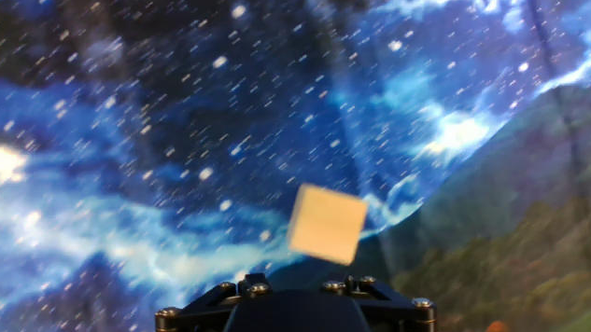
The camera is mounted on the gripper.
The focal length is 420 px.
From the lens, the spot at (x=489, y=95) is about 17.7 inches away.
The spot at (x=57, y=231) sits 16.4 inches from the camera.
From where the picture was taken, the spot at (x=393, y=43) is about 17.3 inches away.
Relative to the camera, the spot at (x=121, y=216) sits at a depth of 16.6 inches.
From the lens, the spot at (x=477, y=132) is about 17.7 inches away.
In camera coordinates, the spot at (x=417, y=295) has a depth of 17.7 inches.
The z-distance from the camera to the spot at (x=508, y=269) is 18.0 inches.
